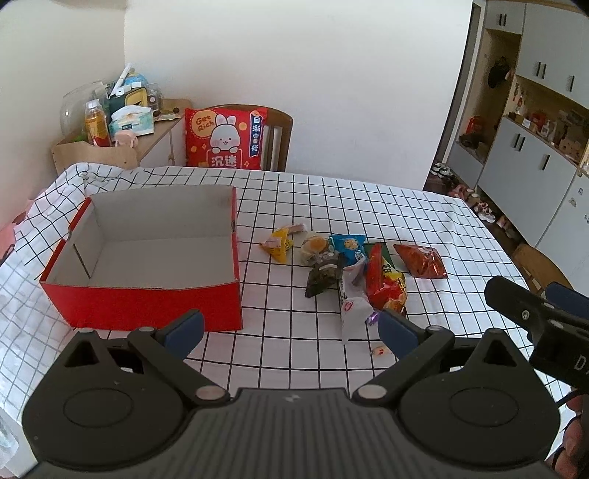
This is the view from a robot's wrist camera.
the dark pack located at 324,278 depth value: 41.1 centimetres.
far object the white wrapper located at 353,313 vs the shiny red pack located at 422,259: The shiny red pack.
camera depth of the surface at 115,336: 31.8 centimetres.
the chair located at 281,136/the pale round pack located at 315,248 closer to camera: The pale round pack.
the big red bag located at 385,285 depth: 36.4 centimetres.
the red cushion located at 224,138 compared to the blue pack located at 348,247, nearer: The blue pack.
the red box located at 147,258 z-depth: 43.4 centimetres.
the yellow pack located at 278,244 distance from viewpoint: 46.2 centimetres.
